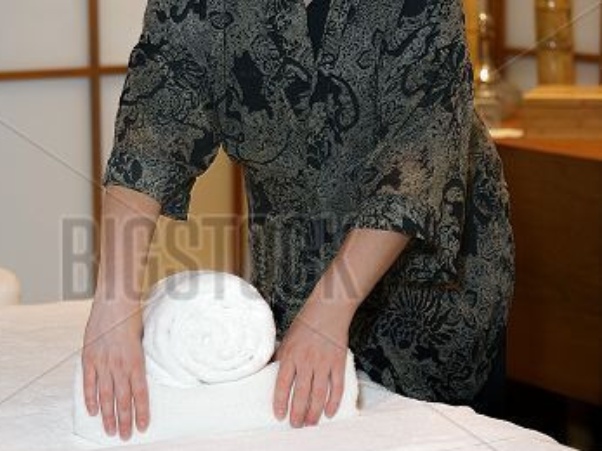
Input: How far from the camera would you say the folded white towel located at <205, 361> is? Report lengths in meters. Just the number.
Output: 3.00
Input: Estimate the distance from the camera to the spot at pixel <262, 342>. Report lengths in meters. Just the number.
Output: 3.02
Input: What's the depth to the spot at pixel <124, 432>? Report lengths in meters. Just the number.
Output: 3.01
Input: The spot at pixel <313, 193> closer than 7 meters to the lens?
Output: yes
